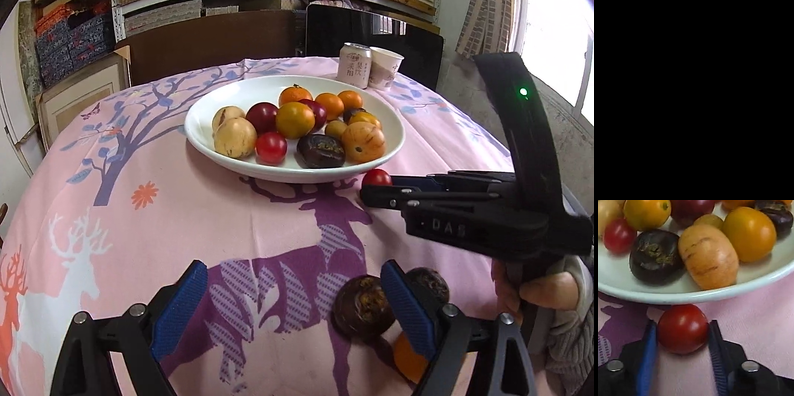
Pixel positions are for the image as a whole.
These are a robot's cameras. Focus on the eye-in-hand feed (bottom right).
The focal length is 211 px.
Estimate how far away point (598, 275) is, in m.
0.154
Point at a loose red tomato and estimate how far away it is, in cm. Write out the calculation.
Pixel: (682, 331)
Endpoints: (657, 332), (708, 327)
Span in the image = sqrt((708 - 657)^2 + (332 - 327)^2) = 51 px
Actual span ≈ 2.9 cm
Distance from the camera = focal length * actual span / span in the image = 211 * 2.9 / 51 = 12.0 cm
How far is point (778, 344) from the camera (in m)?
0.117
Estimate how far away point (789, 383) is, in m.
0.073
